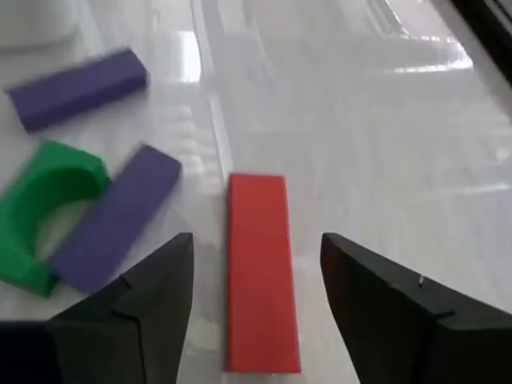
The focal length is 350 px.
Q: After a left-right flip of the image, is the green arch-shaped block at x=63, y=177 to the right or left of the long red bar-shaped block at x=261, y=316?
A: right
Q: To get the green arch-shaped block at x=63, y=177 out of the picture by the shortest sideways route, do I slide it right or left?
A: left
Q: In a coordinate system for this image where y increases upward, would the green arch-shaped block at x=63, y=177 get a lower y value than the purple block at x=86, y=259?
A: no
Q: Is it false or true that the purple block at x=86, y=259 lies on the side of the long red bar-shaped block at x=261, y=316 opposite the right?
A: true
